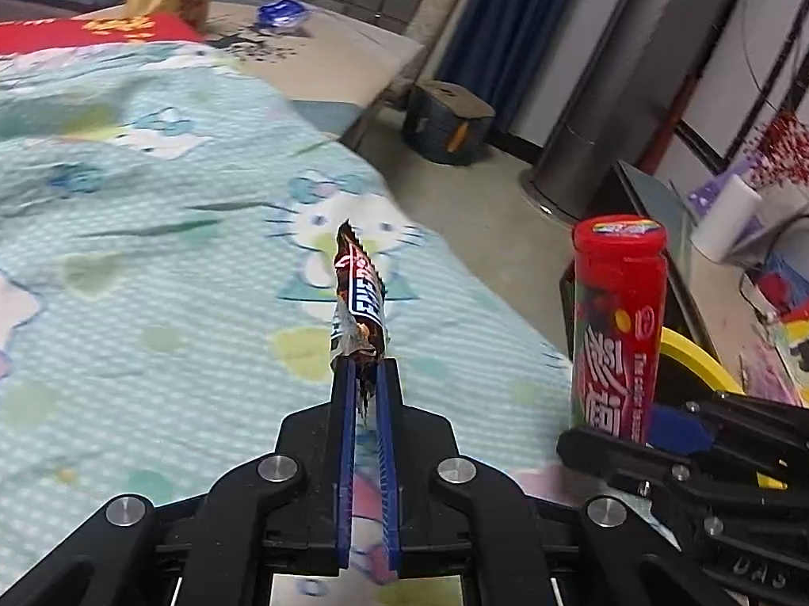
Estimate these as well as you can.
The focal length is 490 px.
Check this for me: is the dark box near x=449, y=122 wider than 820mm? no
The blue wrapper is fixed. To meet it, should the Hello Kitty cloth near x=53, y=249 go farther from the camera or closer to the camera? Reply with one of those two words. farther
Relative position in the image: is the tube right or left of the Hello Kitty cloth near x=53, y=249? right
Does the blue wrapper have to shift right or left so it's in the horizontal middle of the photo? right
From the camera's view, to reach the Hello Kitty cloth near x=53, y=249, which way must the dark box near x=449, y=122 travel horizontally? left
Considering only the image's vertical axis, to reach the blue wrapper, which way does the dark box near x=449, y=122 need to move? up
